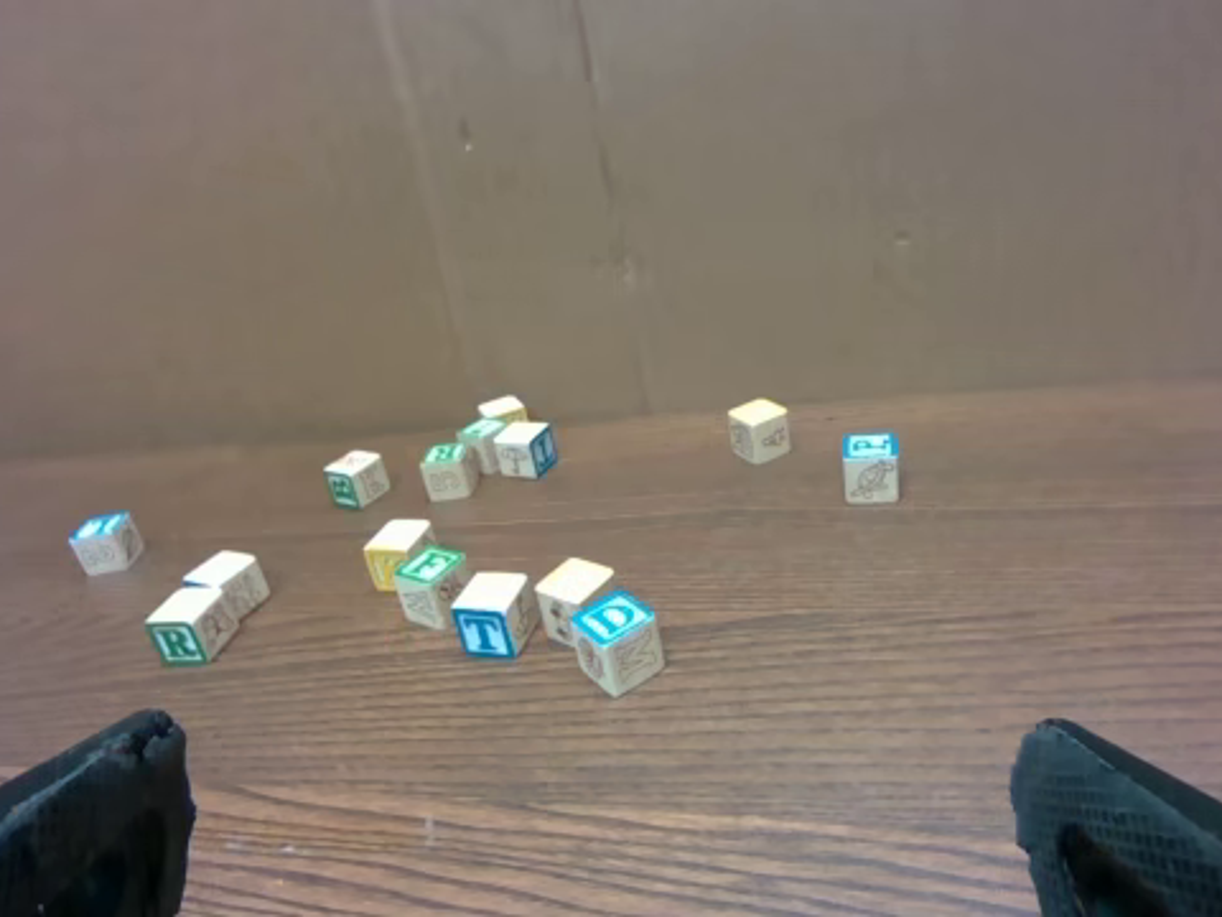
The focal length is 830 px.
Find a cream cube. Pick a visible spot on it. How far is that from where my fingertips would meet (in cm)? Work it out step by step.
Where the fingertips would meet: at (619, 757), depth ≈ 9.5 cm
Cream cube: at (574, 584), depth ≈ 40.5 cm
Ahead = object depth - fingertip depth = 40.5 - 9.5 = 31.0 cm
Right of the fingertips ≈ -2.3 cm
Down from the fingertips ≈ 2.9 cm
Straight-line distance = √(ahead² + right² + down²) = √(31.0² + (-2.3)² + 2.9²) = 31.2 cm
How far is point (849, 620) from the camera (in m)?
0.390
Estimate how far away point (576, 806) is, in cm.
32.1
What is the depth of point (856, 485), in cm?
47.8
